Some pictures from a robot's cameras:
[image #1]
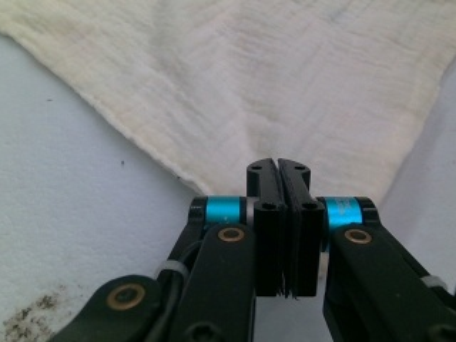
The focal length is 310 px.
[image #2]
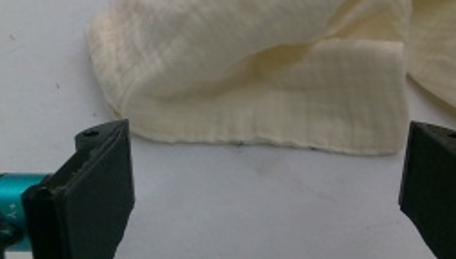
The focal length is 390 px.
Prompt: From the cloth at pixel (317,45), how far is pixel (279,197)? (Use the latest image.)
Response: About 7.3 cm

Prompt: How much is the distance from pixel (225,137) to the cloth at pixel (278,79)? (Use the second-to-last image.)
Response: About 4.7 cm

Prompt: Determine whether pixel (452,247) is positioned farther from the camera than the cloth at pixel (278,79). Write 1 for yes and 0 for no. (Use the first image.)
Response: 0

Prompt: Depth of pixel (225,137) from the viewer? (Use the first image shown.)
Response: About 14.3 cm

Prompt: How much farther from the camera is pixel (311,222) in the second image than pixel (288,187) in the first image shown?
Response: 7.7 cm

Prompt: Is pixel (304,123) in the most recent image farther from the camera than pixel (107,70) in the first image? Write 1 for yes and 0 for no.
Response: 1

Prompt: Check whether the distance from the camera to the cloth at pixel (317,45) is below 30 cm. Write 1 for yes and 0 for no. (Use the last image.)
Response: 1

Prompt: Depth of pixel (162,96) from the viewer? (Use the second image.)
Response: About 18.3 cm

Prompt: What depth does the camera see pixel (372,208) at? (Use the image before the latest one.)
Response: About 8.0 cm

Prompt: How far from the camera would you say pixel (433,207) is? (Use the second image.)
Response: About 8.9 cm

